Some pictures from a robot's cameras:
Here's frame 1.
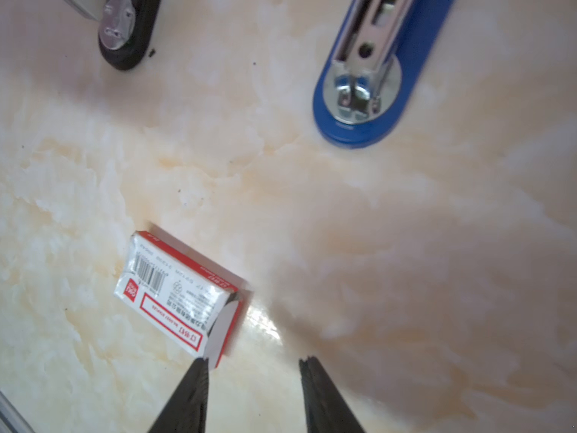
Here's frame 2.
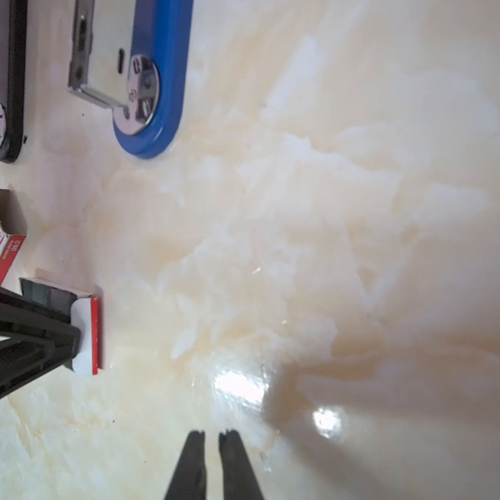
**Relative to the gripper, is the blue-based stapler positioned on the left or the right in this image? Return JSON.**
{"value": "left"}

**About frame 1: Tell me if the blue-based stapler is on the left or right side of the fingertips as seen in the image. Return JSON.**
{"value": "right"}

